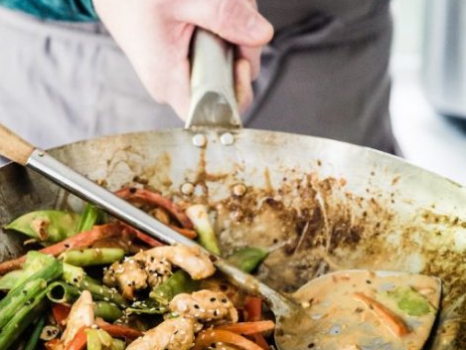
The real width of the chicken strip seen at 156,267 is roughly 24 mm.
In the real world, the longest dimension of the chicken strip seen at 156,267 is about 73 mm.
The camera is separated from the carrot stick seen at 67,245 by 817 mm.
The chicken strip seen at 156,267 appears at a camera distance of 797 mm.
